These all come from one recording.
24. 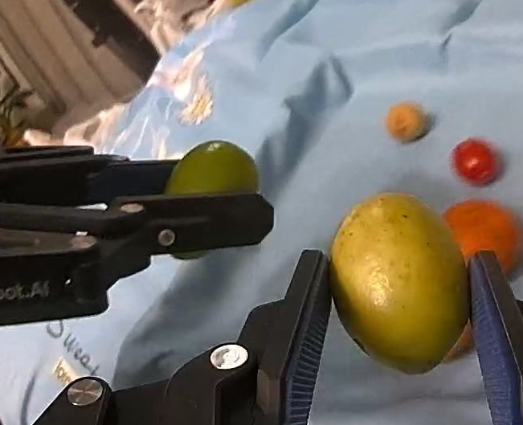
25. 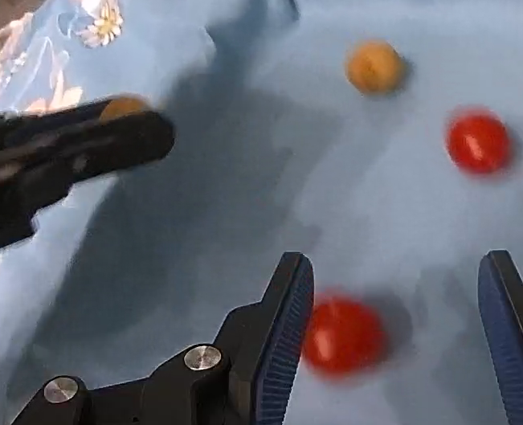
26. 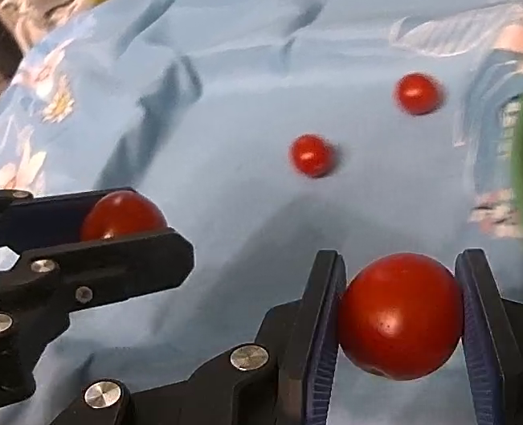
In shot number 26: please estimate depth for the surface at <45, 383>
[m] It's 0.246 m away.
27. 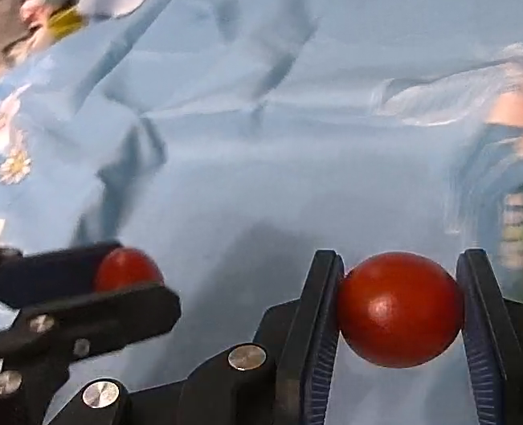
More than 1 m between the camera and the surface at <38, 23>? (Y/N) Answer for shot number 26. N
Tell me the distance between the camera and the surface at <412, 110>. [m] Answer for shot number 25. Close to 0.216 m.
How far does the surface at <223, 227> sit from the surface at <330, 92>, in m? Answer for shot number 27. 0.117 m or so.
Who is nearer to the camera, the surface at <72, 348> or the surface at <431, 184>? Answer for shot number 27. The surface at <72, 348>, by the look of it.
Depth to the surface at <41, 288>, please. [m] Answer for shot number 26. Looks like 0.110 m.
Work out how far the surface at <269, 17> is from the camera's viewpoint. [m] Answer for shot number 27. Estimated at 0.444 m.
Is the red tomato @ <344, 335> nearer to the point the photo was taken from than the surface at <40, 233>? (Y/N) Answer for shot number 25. Y
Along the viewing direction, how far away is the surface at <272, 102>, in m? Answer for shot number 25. 0.257 m.
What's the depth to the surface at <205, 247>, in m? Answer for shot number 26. I'd estimate 0.307 m.
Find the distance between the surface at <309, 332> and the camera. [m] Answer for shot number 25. Depth: 0.162 m.
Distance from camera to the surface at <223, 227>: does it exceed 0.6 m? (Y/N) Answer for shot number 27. N
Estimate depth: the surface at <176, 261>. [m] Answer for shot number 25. 0.230 m from the camera.
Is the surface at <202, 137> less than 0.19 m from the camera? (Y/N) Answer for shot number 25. N
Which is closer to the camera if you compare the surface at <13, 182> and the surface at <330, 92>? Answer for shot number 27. Should be the surface at <330, 92>.
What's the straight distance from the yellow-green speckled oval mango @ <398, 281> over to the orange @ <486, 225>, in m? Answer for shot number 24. Just about 0.120 m.
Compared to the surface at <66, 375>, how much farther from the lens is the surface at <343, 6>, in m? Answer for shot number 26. The gap is 0.176 m.
